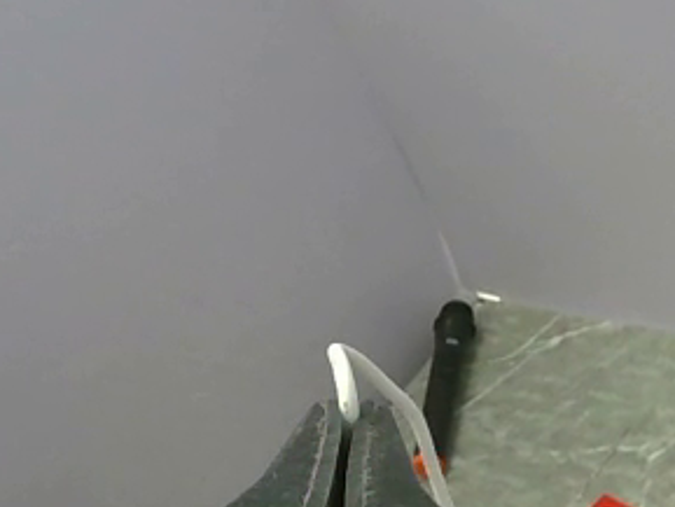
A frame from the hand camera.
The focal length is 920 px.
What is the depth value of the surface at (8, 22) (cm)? Close to 79.9 centimetres.
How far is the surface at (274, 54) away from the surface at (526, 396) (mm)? ~449 millimetres
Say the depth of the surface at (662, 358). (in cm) Its depth is about 92.7 centimetres.
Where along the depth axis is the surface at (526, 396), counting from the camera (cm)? Its depth is about 97.6 centimetres.
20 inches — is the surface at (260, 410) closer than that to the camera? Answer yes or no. No.
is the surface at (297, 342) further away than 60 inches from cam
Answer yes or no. No.
